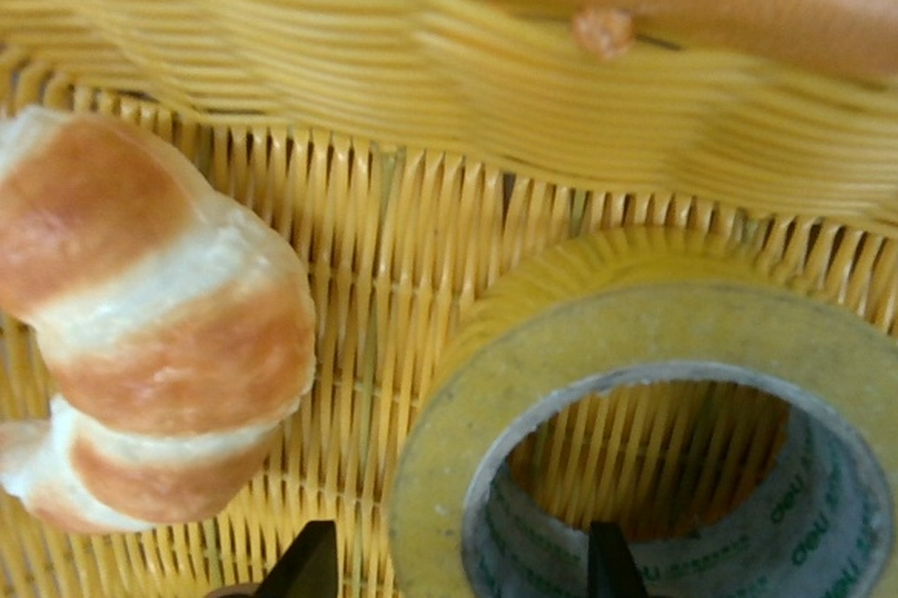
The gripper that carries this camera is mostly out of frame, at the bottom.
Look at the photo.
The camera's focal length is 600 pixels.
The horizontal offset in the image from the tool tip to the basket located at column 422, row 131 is 0.6 centimeters to the left.
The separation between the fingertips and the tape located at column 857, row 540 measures 9.7 centimeters.
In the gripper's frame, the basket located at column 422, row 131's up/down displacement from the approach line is 11.1 centimeters up.
